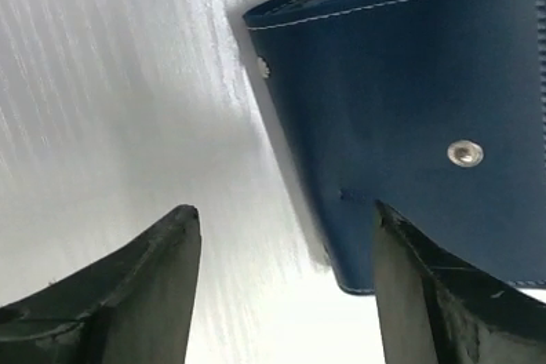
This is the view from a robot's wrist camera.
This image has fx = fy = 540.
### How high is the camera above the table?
It's 16 cm up.

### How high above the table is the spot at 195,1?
It's 0 cm up.

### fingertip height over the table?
I'd estimate 3 cm.

